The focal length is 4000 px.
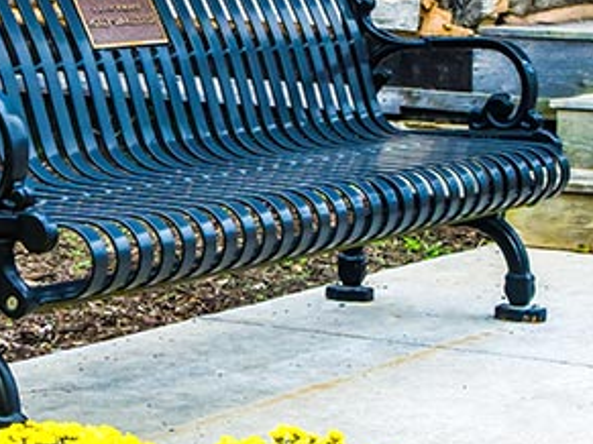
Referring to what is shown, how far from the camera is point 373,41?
12.0m

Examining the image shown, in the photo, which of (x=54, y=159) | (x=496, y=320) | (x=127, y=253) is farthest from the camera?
(x=496, y=320)

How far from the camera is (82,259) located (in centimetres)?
1328

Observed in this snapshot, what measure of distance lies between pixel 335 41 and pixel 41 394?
2.60 m

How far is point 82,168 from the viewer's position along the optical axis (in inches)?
379

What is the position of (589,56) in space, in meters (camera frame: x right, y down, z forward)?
(1.06, -0.60, 14.47)

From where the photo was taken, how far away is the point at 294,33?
11.5 metres

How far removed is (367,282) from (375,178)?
103 inches

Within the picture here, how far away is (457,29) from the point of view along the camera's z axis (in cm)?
1478

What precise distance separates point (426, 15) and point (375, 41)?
115 inches

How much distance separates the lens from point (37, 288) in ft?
25.9

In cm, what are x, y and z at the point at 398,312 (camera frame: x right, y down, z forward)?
(30, 26, 1161)

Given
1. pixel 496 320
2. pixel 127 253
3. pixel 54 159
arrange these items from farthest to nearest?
pixel 496 320, pixel 54 159, pixel 127 253

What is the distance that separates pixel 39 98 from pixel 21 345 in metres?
1.62

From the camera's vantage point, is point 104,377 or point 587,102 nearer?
point 104,377

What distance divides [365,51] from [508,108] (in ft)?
2.21

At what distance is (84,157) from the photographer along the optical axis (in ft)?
32.1

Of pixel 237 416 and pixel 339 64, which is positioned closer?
pixel 237 416

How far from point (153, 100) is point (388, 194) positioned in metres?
0.89

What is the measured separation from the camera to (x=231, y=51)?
35.7 ft

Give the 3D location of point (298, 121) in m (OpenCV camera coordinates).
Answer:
(0.01, -0.29, 11.43)

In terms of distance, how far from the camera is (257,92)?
11.1m

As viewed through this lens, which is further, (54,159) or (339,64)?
(339,64)
